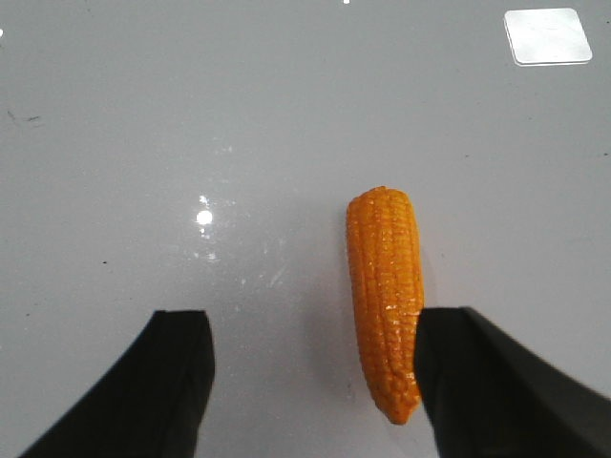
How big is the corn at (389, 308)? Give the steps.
Physical span ≈ 13.5 cm
Opposite edges: (377, 187), (401, 424)
Span in pixels = √((401 − 377)² + (424 − 187)²) = 238 px
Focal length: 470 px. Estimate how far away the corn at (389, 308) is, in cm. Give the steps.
Depth = focal length × physical span / span in pixels = 470 × 13.5 / 238 = 26.7 cm
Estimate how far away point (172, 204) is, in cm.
34.6
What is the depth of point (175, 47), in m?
0.425
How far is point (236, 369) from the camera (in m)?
0.287
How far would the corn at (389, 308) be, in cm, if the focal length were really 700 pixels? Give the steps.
Depth = focal length × physical span / span in pixels = 700 × 13.5 / 238 = 39.7 cm
